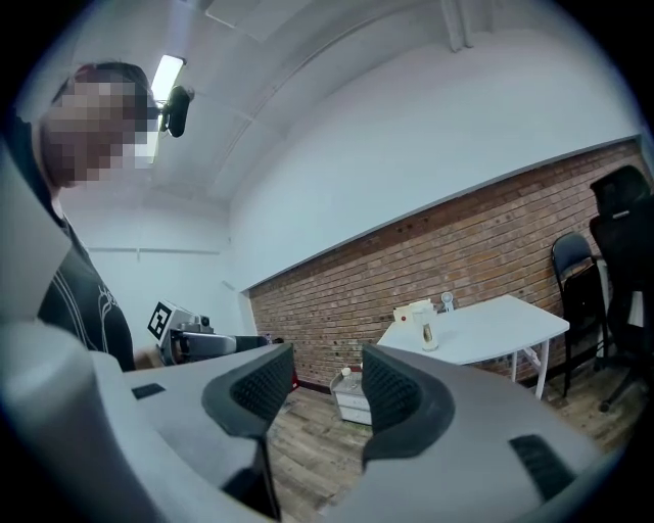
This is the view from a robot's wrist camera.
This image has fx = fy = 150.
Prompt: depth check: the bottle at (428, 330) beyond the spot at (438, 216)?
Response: Nope.

